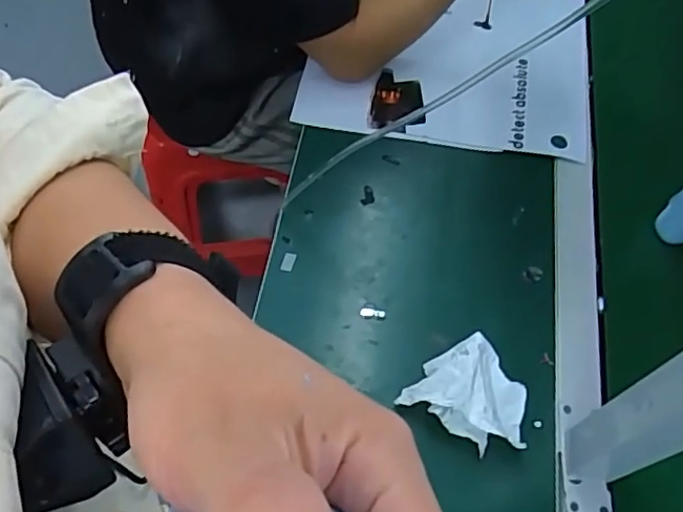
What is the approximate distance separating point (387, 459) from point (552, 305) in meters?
0.527

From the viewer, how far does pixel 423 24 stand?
0.729 m

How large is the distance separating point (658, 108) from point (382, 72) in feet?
1.180

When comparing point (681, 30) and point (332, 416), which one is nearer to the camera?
point (332, 416)

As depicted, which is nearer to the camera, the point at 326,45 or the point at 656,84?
the point at 326,45

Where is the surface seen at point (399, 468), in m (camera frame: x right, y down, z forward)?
(0.014, 0.053, 0.155)

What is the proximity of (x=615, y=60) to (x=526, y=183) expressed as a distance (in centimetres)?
23.7

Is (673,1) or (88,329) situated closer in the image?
(88,329)

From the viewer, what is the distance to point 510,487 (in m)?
0.541

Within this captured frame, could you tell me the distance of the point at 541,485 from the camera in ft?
1.783

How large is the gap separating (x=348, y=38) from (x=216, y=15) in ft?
0.722

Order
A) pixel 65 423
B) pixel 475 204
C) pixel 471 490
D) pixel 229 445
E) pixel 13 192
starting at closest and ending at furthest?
1. pixel 229 445
2. pixel 65 423
3. pixel 13 192
4. pixel 471 490
5. pixel 475 204

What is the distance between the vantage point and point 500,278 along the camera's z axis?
654mm

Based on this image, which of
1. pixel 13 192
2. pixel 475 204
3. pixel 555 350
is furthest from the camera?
pixel 475 204

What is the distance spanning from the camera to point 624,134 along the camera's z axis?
82.0cm

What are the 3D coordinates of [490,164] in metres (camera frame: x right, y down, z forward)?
(0.174, -0.107, 0.733)

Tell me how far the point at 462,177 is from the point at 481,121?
8.3cm

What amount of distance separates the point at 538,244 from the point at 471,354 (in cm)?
18.6

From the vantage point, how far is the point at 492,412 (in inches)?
21.72

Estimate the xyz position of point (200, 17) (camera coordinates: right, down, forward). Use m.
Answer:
(-0.191, -0.325, 0.837)

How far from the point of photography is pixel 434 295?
2.092ft

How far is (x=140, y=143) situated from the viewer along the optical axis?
29.6 centimetres

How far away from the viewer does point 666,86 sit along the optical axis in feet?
2.651
